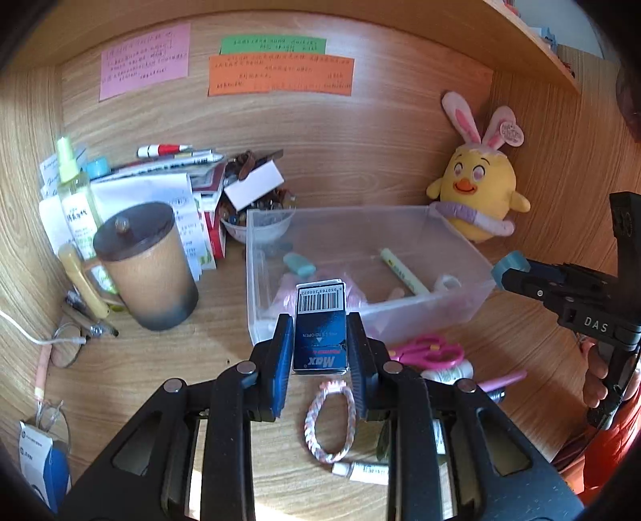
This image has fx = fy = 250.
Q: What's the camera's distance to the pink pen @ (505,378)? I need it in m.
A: It's about 0.191 meters away.
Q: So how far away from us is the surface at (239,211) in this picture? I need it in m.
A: 0.318 meters from the camera.
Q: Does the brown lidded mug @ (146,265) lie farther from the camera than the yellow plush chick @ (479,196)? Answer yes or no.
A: No.
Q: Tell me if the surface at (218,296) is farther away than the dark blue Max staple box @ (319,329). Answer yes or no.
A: Yes.
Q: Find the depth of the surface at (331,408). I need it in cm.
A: It's about 18.6 centimeters away.
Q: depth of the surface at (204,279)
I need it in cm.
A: I'd say 30.0 centimeters.
